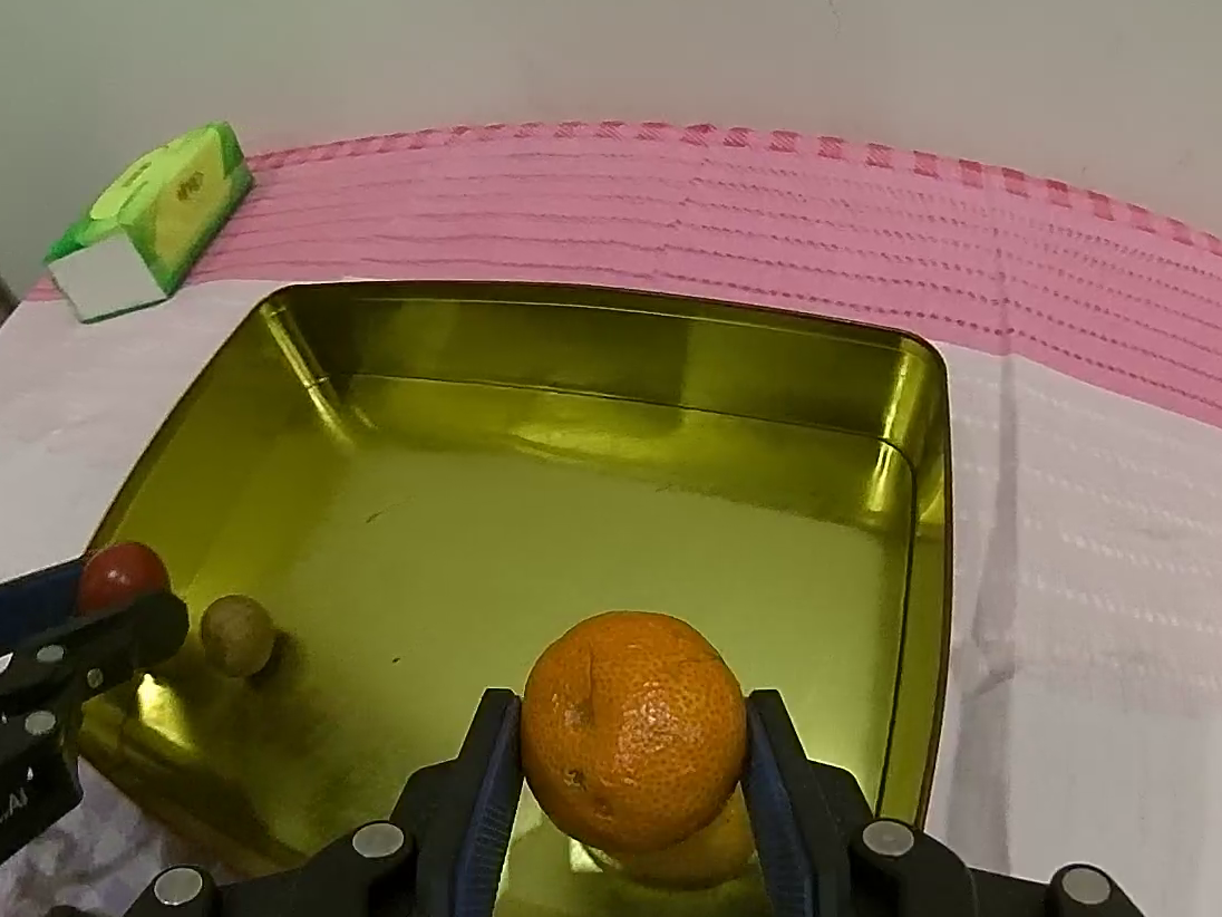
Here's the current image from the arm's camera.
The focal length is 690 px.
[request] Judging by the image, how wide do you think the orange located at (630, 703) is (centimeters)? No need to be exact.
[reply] 4 cm
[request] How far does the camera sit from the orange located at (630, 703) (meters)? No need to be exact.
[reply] 0.10 m
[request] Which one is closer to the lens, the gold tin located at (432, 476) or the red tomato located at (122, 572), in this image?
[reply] The red tomato
